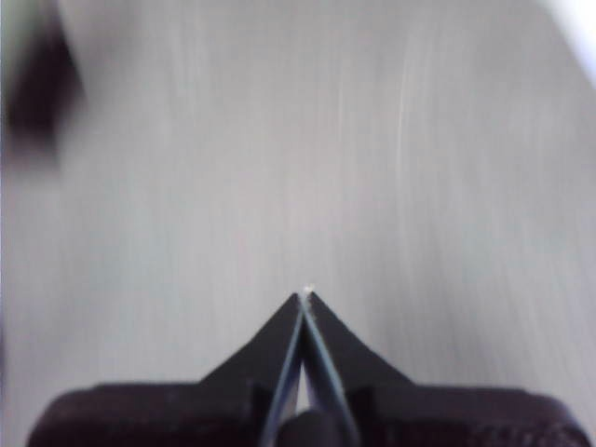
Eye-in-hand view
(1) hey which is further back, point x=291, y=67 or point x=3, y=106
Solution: Point x=291, y=67.
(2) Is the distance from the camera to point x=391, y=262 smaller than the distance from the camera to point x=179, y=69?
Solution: Yes.
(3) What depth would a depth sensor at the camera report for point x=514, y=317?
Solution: 14.7 in.
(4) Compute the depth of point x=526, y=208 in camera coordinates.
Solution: 17.5 in.
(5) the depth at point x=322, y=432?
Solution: 3.5 in.
